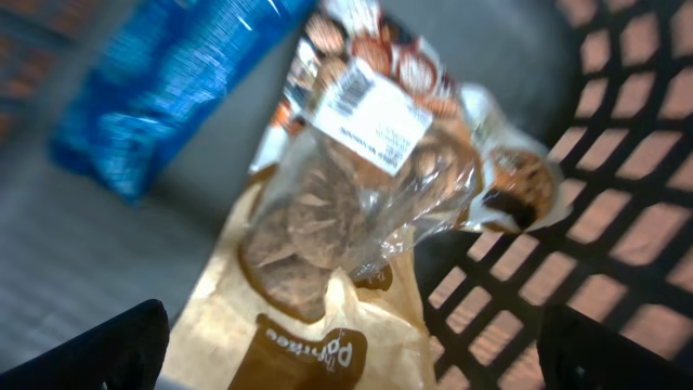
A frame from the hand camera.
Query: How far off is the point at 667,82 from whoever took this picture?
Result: approx. 15.7 cm
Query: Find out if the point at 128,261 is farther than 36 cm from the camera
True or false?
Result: false
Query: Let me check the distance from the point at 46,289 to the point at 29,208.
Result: approx. 4.8 cm
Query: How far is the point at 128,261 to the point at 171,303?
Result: approx. 3.6 cm
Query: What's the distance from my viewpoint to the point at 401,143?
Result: approx. 17.5 cm
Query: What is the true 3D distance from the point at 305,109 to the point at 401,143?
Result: approx. 5.3 cm
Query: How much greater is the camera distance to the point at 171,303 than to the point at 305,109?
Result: approx. 2.9 cm
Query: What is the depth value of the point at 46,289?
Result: approx. 20.0 cm
